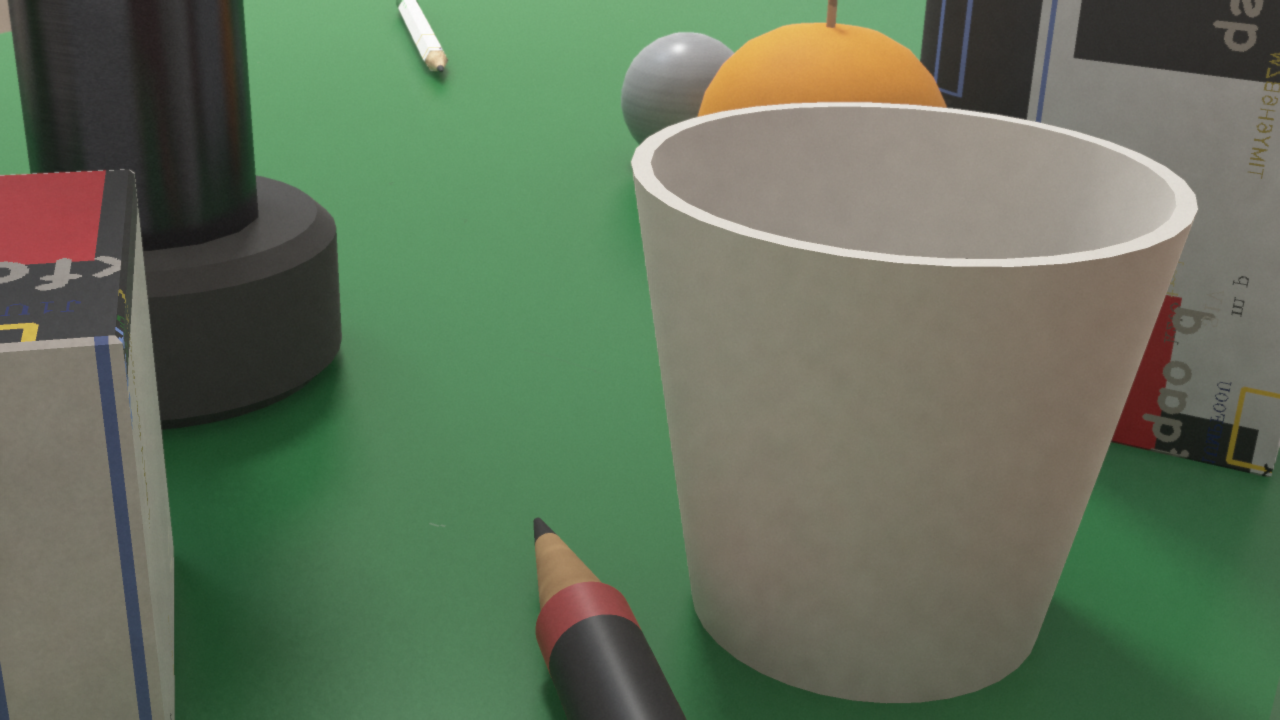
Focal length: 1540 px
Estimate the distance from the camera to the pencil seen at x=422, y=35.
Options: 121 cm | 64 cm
64 cm
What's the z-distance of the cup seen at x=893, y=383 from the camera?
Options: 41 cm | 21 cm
21 cm
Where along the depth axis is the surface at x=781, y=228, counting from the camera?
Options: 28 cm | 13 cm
28 cm
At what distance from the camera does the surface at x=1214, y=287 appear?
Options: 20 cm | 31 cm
31 cm
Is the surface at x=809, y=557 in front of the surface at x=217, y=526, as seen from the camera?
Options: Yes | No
Yes
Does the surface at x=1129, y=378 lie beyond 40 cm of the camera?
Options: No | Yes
No
